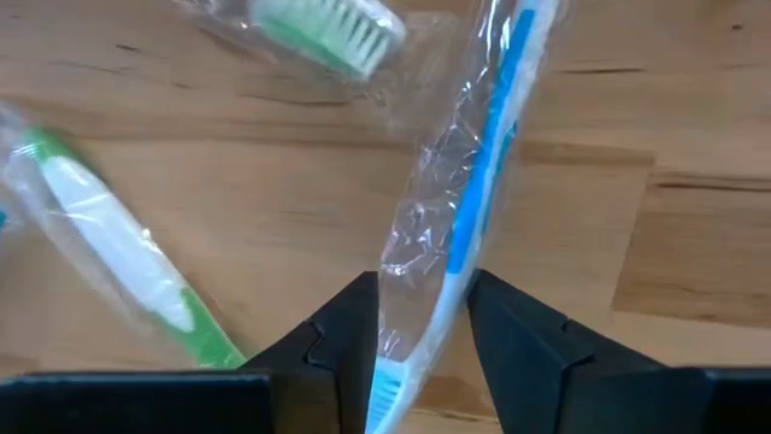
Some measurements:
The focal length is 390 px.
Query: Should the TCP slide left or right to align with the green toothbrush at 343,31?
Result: left
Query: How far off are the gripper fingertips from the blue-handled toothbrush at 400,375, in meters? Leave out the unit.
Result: 0.031
